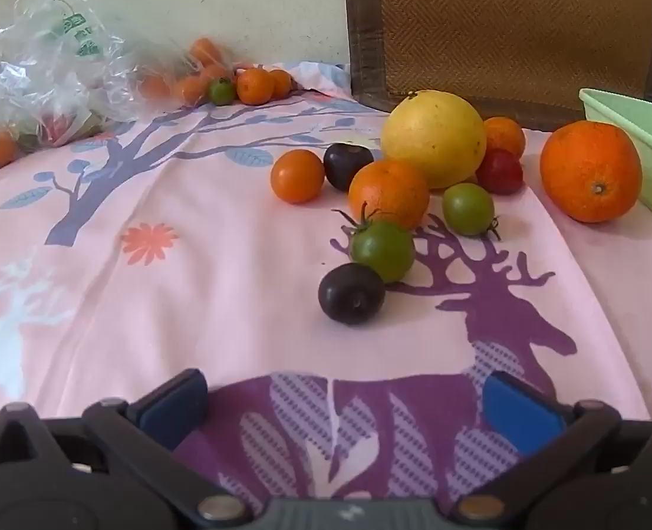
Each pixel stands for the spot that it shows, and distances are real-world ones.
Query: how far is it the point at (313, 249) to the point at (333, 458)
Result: approximately 10.8 cm
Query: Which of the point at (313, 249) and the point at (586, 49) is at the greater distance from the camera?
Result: the point at (586, 49)
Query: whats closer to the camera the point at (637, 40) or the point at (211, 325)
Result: the point at (211, 325)
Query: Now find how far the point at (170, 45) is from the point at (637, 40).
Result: approximately 53.9 cm
